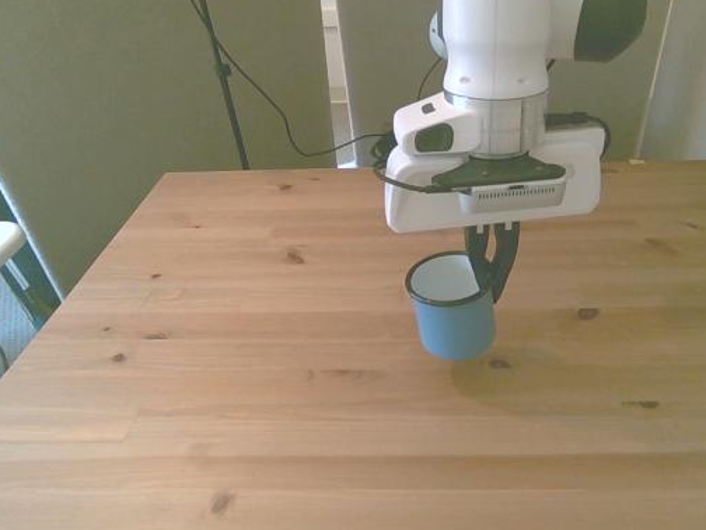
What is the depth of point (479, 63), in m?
0.423
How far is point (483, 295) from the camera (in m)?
0.544
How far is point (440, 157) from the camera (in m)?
0.458
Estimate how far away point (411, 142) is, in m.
0.445
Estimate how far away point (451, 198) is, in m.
0.487
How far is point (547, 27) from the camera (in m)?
0.418
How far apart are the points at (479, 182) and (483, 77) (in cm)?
9.8
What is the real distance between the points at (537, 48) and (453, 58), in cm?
6.5
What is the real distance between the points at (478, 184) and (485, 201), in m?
0.018
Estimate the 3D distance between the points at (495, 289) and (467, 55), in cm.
23.3
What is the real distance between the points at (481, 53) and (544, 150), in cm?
10.8
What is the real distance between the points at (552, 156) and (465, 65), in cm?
11.6
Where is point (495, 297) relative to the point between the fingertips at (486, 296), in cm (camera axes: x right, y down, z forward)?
0.7, -0.1, -1.2
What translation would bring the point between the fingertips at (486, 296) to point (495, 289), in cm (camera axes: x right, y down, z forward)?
0.6, -0.9, -1.6
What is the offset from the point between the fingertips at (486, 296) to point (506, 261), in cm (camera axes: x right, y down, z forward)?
1.5, -3.8, -2.9
